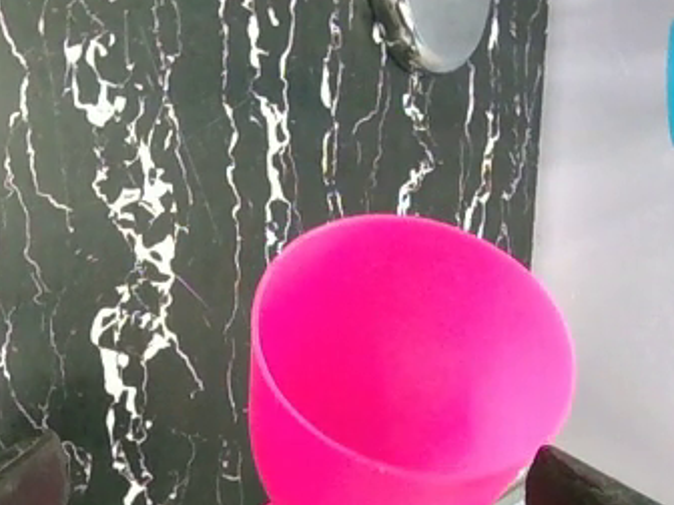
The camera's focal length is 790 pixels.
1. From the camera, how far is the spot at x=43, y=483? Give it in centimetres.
12.7
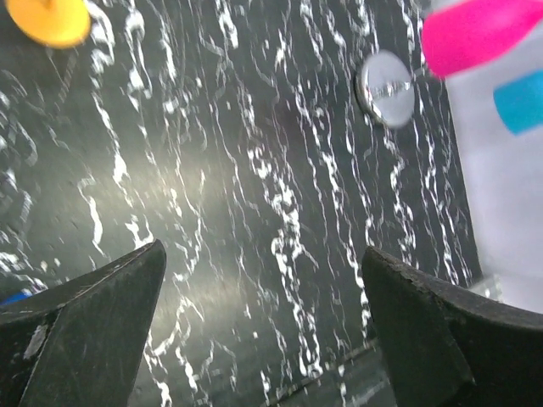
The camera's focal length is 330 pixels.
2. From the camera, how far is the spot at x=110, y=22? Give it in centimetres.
38.6
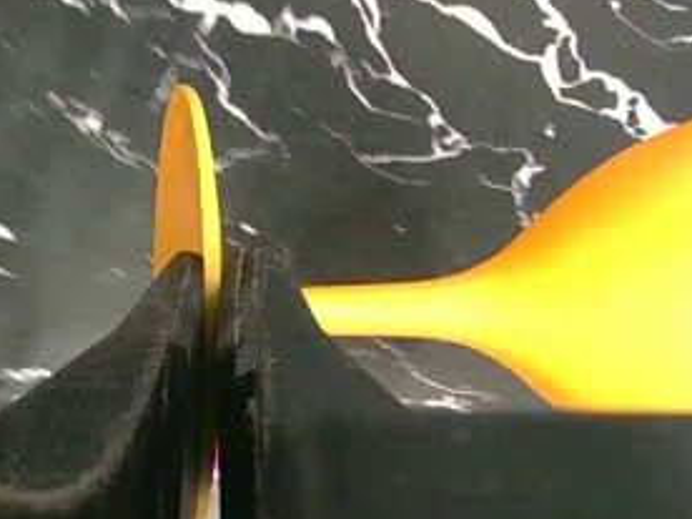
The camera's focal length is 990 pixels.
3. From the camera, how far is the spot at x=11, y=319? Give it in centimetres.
28.9
